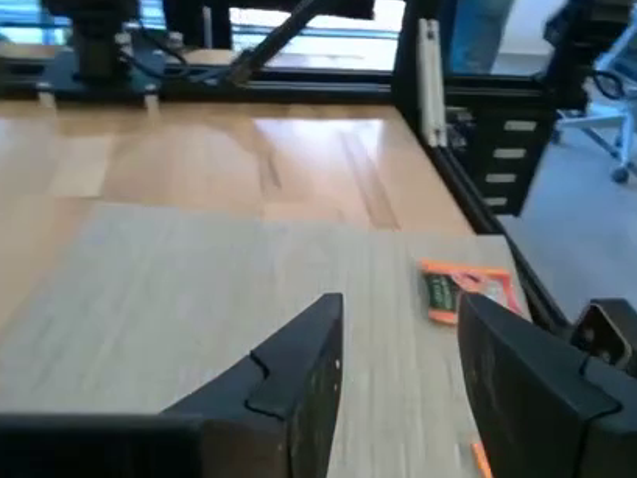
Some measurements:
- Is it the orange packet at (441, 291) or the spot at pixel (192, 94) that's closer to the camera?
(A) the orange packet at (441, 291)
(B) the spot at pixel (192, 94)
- A
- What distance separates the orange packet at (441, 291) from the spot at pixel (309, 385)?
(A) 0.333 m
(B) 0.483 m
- A
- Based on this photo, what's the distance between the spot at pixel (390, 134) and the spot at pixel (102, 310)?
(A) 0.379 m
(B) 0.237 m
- A
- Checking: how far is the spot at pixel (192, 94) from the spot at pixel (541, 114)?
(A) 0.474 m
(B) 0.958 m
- A
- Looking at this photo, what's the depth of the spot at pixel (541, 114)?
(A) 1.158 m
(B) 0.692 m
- B
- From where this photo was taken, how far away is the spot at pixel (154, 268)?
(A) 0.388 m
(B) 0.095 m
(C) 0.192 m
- A
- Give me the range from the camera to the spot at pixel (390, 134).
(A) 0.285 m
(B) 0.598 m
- B
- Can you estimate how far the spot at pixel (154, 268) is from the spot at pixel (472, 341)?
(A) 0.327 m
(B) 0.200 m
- A
